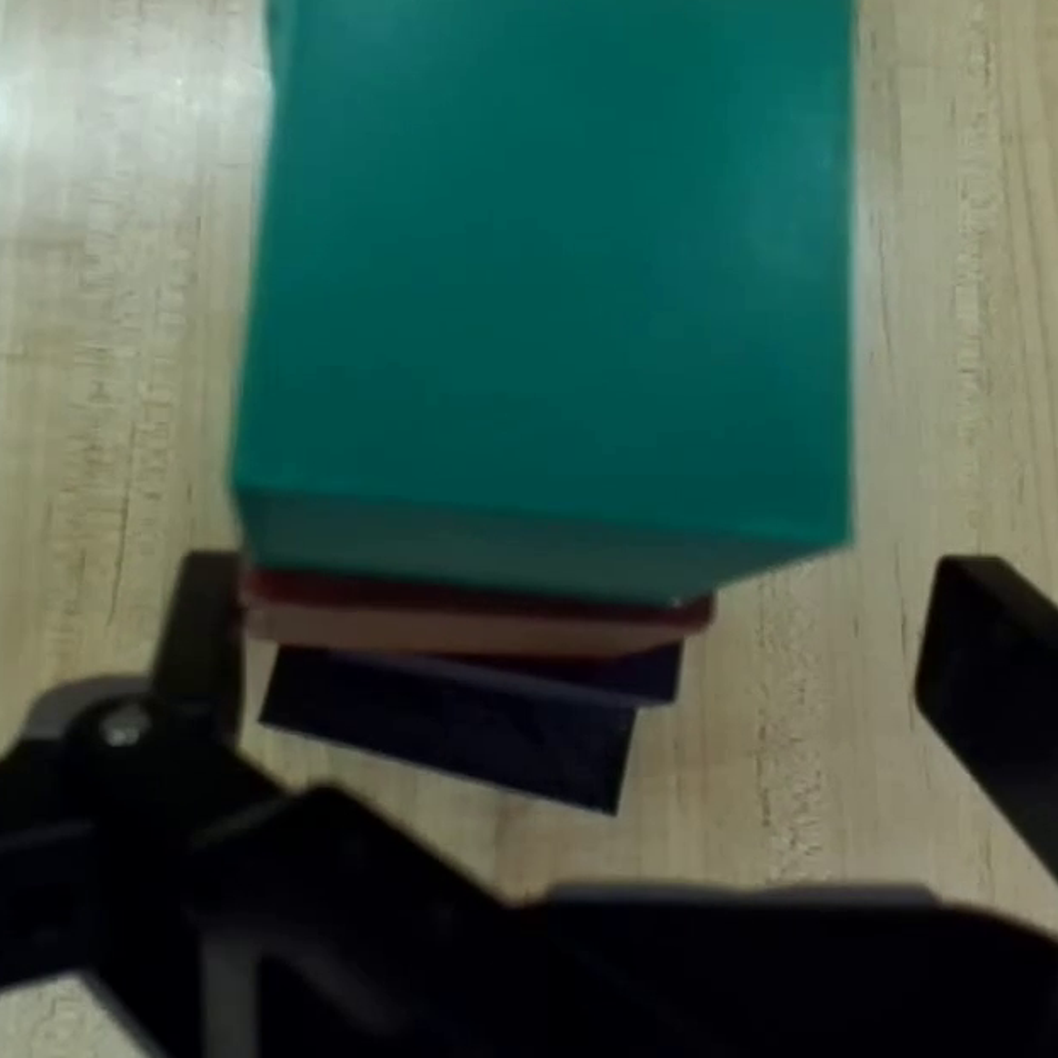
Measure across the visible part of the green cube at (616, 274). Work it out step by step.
Actual size ≈ 4.4 cm
Opposite edges: (255, 251), (851, 289)
Apparent size = √((851 - 255)² + (289 - 251)²) = 597 px
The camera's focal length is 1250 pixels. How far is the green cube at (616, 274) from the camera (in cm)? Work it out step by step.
Distance = focal length × actual size / apparent size = 1250 × 4.4 / 597 = 9.2 cm
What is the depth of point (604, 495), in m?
0.089
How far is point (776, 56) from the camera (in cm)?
9.4
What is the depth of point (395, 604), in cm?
13.1
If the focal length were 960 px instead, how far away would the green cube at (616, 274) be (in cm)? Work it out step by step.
Distance = focal length × actual size / apparent size = 960 × 4.4 / 597 = 7.1 cm
